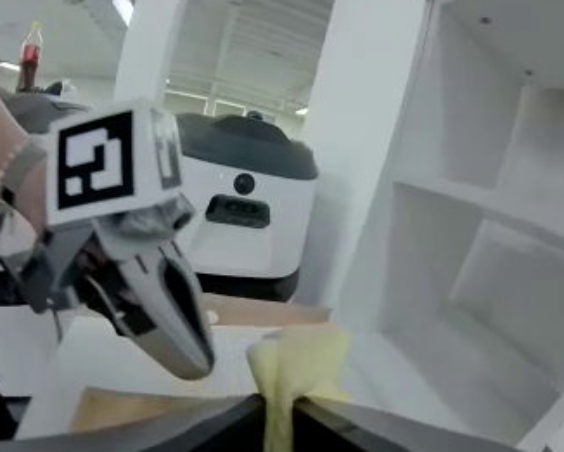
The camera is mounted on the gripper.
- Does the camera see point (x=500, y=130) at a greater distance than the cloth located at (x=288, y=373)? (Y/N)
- Y
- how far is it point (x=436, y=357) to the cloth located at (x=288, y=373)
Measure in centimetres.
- 38.2 centimetres
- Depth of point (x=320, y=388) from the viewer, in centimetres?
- 9.7 centimetres
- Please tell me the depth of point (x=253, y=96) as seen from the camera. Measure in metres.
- 4.917 metres
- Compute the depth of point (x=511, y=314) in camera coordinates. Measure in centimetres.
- 32.7 centimetres
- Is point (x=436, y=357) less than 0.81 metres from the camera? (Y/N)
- Y
